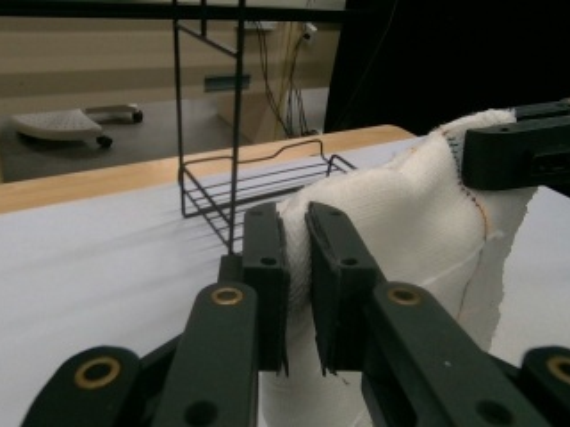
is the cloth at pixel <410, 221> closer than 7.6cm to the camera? no
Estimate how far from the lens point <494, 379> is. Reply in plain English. The scene depth at point <494, 379> is 5.2cm.
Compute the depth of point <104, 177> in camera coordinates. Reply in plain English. Point <104, 177> lies at roughly 48.3cm from the camera.
